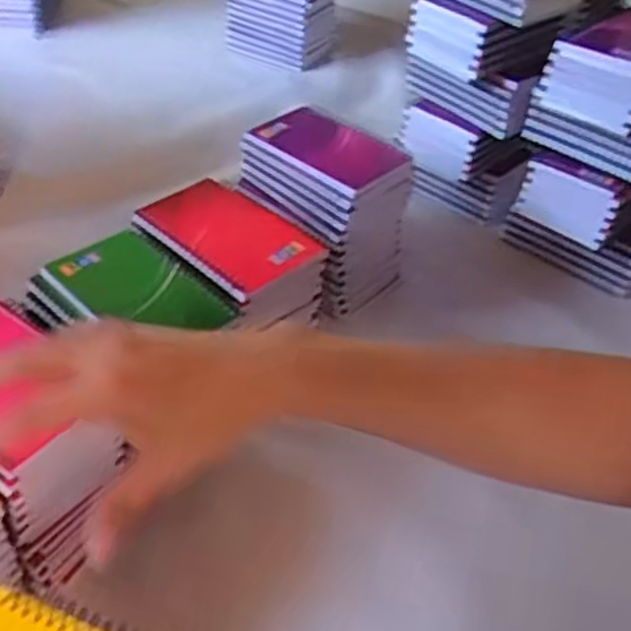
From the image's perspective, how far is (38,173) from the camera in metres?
0.868

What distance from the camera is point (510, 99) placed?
2.421 feet

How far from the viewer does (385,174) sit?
25.41 inches

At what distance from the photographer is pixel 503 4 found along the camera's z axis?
68.9 cm

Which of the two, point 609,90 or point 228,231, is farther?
point 609,90

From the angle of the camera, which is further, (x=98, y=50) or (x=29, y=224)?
(x=98, y=50)

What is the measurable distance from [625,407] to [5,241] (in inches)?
23.29

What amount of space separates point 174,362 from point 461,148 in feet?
1.705

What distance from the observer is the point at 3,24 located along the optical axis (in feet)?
3.519

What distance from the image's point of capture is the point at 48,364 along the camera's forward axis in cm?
36.5

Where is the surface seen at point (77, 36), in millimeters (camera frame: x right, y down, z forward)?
(-327, -385, 1033)

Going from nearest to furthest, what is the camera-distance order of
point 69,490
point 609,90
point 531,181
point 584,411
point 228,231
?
1. point 584,411
2. point 69,490
3. point 228,231
4. point 609,90
5. point 531,181

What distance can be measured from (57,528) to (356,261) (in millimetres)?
329

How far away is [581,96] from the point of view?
681 mm

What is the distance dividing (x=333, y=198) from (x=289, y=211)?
0.053 m

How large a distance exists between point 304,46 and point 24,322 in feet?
2.222

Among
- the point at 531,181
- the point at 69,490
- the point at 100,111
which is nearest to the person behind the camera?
the point at 69,490

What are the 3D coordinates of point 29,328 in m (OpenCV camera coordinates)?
(-0.189, 0.009, 0.510)

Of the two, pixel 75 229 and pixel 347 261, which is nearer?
pixel 347 261

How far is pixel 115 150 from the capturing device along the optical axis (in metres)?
0.944

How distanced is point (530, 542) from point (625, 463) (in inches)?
6.24

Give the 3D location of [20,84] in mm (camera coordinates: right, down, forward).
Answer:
(-392, -306, 996)

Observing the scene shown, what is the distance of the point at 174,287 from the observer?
1.803 ft
